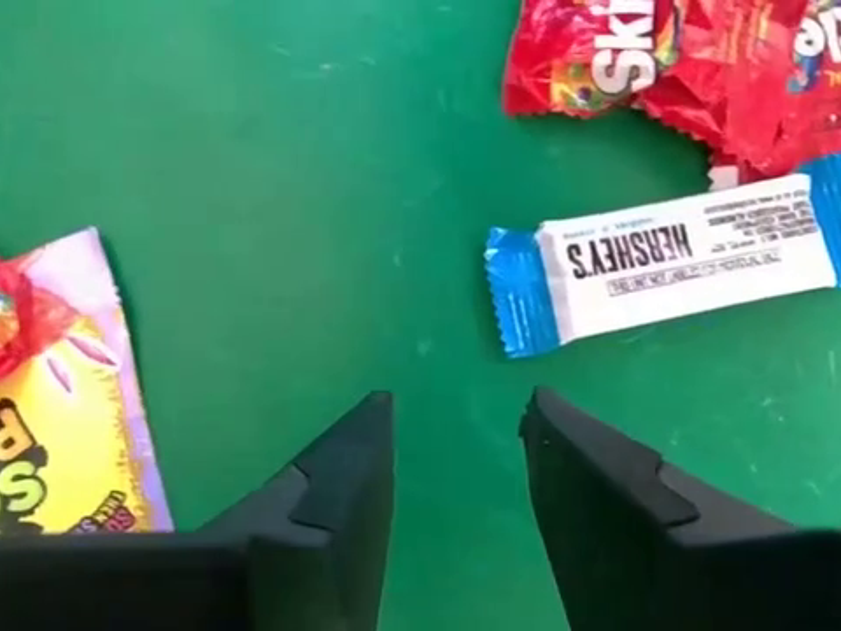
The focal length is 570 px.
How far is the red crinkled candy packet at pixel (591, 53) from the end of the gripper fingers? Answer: 9.6 cm.
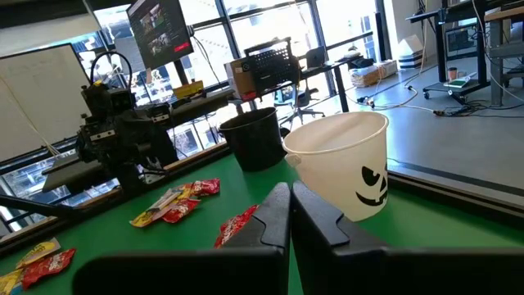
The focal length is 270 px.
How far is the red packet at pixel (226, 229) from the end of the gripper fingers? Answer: 33.1 cm.
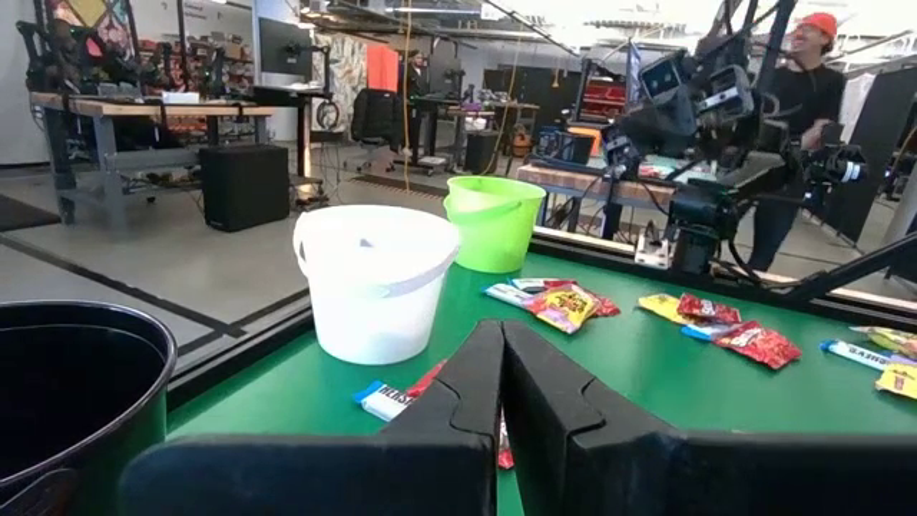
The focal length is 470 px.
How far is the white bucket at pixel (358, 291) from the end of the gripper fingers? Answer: 28.8 cm.
